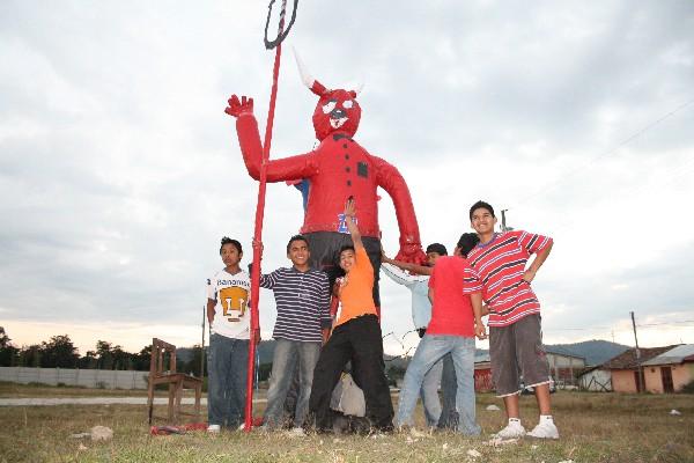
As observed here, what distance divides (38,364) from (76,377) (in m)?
8.59

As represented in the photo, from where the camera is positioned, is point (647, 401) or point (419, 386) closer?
point (419, 386)

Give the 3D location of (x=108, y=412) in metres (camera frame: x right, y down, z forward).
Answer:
(-3.34, 2.53, 7.98)

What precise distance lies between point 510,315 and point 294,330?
5.23ft

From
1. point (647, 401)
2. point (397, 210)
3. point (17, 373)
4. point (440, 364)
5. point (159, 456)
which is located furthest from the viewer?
point (17, 373)

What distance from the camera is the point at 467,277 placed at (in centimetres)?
422

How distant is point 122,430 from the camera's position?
481 cm

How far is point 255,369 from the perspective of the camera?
4.73 metres

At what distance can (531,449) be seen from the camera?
3031mm

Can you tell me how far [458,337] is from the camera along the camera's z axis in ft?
13.9

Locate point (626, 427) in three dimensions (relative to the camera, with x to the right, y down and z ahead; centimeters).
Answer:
(344, 241, 703)

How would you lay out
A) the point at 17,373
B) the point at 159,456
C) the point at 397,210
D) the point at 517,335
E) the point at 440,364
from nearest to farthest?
1. the point at 159,456
2. the point at 517,335
3. the point at 440,364
4. the point at 397,210
5. the point at 17,373

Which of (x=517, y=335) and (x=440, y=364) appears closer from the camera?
(x=517, y=335)

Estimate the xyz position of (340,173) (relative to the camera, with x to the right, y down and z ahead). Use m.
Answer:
(-0.06, -0.53, 5.21)

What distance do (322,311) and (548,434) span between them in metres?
1.85

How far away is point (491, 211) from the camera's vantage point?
4195mm

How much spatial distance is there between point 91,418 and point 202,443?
399cm

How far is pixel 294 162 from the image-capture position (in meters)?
5.32

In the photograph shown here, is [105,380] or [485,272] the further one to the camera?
[105,380]

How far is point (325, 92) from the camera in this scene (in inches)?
229

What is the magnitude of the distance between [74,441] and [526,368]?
304cm

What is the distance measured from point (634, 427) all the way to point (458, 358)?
14.3 ft

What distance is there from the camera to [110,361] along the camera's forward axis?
42.8 metres
